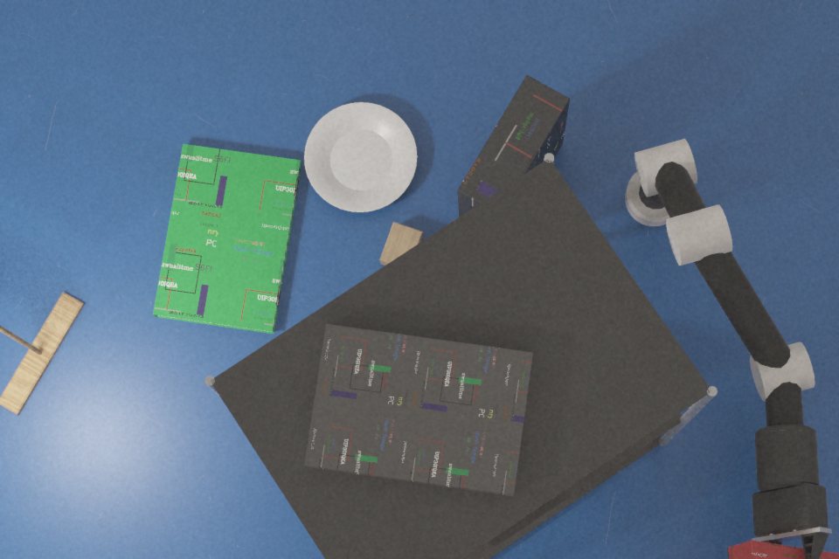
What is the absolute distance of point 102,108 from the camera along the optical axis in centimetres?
246.8

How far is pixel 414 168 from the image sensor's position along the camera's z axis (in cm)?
242.1

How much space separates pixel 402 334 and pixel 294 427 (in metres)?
0.137

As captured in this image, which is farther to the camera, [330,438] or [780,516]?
[780,516]

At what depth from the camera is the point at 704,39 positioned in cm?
245.8

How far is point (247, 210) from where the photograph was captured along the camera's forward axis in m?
2.418

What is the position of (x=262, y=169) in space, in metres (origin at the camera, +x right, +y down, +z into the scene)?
(-0.197, -0.138, 2.427)

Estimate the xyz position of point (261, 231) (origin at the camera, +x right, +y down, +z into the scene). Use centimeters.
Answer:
(-19.7, -6.0, 241.3)

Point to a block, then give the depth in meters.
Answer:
(399, 242), 2.394 meters

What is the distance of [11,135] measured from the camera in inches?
97.09

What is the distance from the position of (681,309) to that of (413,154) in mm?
386

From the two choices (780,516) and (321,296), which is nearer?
(780,516)

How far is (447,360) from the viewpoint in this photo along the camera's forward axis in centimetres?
184.6

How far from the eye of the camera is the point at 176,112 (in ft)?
8.085

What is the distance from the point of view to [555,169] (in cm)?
189.8

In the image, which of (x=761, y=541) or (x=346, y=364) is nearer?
(x=346, y=364)

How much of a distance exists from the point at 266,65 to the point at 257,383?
71.0 cm

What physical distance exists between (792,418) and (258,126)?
0.767 metres
